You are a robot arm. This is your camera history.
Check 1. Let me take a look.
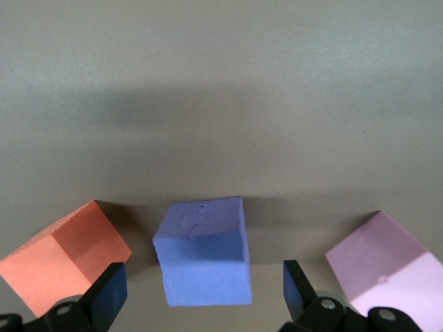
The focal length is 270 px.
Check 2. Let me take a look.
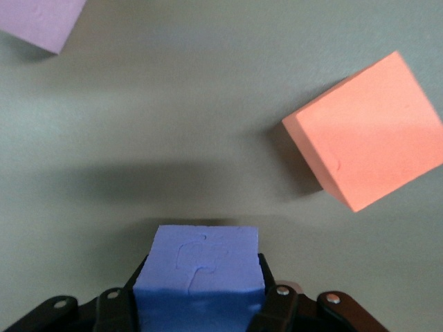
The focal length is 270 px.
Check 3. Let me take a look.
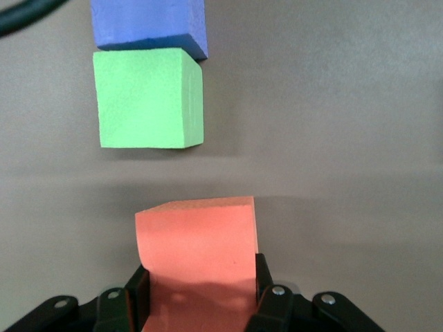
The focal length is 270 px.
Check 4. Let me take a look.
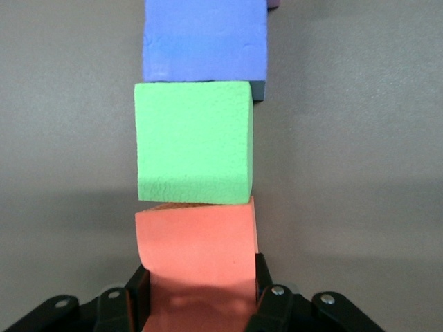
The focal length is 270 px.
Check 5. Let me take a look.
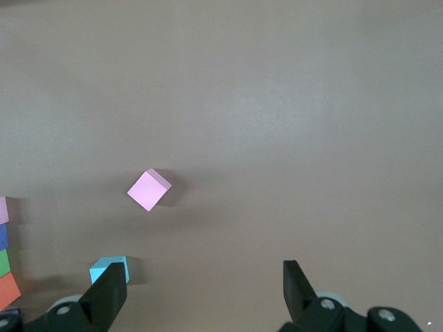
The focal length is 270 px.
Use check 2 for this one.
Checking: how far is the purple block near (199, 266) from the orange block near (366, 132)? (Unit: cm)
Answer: That's roughly 10.8 cm.
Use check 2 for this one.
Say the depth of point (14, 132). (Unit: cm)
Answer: Roughly 22.0 cm.
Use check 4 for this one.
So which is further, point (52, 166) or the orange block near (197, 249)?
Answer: Point (52, 166) is farther.
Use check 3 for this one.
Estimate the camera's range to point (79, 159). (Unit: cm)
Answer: Estimated at 24.0 cm.
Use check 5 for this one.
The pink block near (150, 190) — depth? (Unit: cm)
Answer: Its depth is about 54.9 cm.
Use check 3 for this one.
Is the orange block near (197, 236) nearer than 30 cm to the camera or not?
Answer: Yes
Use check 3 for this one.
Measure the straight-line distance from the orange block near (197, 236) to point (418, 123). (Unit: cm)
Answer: Around 18.3 cm.
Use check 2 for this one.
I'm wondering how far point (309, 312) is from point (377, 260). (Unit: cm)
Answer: That's roughly 12.8 cm.
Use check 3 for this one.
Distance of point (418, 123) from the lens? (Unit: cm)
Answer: Point (418, 123) sits about 19.5 cm away.
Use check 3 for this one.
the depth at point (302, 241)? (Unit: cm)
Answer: Roughly 22.2 cm.
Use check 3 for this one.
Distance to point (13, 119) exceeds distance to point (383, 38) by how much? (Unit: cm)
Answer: 5.4 cm farther.
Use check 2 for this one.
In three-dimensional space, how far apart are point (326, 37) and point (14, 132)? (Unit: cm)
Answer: Looks like 25.6 cm.
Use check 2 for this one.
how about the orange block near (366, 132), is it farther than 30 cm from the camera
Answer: No
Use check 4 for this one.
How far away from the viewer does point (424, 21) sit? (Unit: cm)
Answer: The depth is 16.3 cm.
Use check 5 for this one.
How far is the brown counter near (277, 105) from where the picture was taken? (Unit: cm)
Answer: The depth is 59.0 cm.
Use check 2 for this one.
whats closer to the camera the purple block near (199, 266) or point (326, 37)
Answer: The purple block near (199, 266) sits closer.
